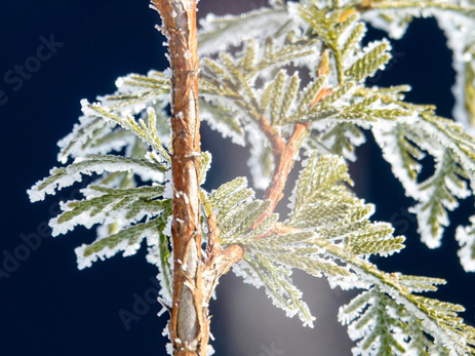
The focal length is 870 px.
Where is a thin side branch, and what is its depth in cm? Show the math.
Location: (286, 148)
Opposite edges: (253, 228), (325, 51)
Size in the image = √((325 − 253)² + (228 − 51)²) = 191 px
True size ≈ 2.9 cm
Distance from the camera = focal length × true size ÷ size in the image = 870 × 2.9 ÷ 191 = 13.2 cm
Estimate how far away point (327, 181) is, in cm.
13.1
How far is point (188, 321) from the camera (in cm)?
10.7
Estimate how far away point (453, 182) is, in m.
0.140
